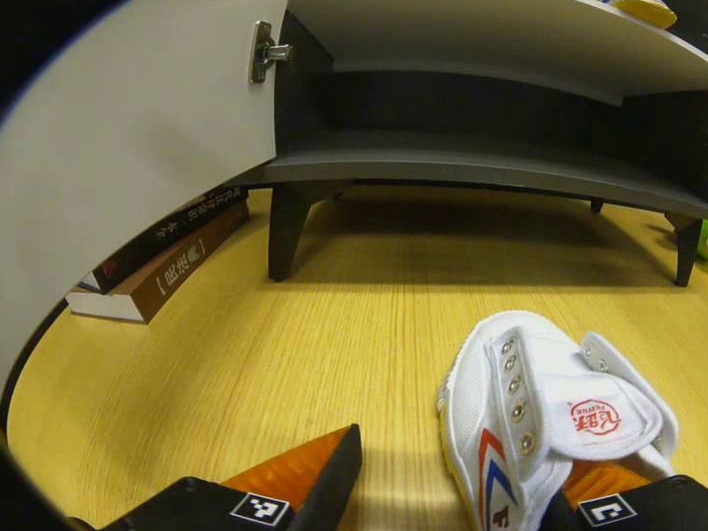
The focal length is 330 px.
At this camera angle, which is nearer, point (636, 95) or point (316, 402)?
point (316, 402)

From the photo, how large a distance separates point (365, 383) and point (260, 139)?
0.201m

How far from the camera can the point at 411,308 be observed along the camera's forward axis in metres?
0.255

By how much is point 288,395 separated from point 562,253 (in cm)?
32.8

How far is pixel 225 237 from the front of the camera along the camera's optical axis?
1.316 feet

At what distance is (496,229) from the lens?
37.4 cm

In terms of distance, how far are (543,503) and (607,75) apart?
0.524 metres

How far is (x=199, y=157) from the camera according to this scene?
0.148 m

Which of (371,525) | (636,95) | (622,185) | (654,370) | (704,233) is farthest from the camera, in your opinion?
(636,95)

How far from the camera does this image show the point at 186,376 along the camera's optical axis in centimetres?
20.8

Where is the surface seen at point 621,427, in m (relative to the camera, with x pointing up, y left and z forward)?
(-0.069, -0.095, 0.073)

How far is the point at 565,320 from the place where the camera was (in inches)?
8.59

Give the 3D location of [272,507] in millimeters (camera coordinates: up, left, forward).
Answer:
(-79, 32, 69)

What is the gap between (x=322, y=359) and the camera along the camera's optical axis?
21.6cm

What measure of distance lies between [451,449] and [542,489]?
58mm

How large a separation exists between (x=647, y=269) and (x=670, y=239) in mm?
192

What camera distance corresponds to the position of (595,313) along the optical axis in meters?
0.220

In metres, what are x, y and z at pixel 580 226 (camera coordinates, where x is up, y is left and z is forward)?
(0.074, -0.322, 0.379)

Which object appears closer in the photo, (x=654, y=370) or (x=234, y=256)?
(x=654, y=370)

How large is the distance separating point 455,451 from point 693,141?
1.459ft

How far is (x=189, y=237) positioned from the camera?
328 millimetres

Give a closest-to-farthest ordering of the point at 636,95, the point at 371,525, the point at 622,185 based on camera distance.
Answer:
1. the point at 371,525
2. the point at 622,185
3. the point at 636,95

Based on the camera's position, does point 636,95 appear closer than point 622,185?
No
